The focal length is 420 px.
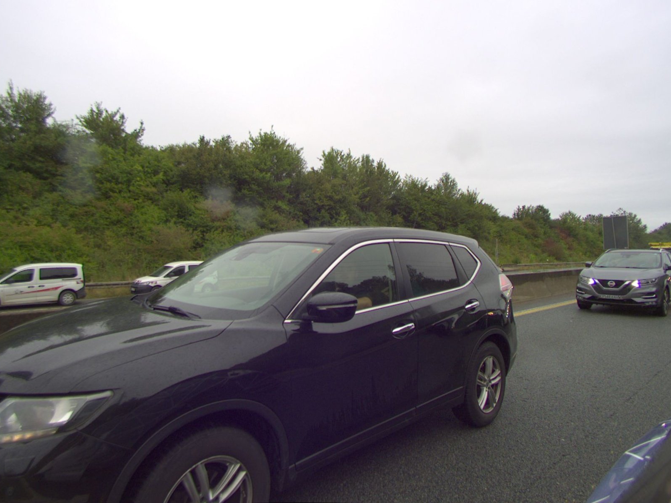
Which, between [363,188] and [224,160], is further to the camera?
[363,188]

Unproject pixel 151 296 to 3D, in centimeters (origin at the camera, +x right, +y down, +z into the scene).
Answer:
(-137, 32, 300)

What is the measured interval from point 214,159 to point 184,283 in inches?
1354

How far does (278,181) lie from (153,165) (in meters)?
12.2

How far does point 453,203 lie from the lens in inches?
2439

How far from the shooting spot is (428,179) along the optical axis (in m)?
58.4

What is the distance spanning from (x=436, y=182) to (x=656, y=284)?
53620 millimetres

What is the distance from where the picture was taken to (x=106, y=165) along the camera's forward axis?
30211 millimetres

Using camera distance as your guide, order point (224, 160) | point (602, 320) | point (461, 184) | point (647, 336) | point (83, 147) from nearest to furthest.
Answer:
point (647, 336), point (602, 320), point (83, 147), point (224, 160), point (461, 184)

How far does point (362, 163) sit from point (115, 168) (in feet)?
109

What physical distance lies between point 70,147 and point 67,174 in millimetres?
2657

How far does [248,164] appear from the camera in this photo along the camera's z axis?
3751 cm

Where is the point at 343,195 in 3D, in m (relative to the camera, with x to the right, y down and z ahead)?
(0.75, -5.70, 44.33)

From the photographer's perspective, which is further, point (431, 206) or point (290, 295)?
point (431, 206)

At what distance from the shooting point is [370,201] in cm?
5148

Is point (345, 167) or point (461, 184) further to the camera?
point (461, 184)

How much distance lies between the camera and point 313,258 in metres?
2.66

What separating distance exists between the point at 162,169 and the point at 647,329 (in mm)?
32833

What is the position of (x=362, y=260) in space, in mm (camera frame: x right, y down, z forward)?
(198, 64, 3198)

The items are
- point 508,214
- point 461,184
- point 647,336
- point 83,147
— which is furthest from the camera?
point 508,214

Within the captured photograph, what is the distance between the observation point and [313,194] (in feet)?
140

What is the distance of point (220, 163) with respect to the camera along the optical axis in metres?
42.5

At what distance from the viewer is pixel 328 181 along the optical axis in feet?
149
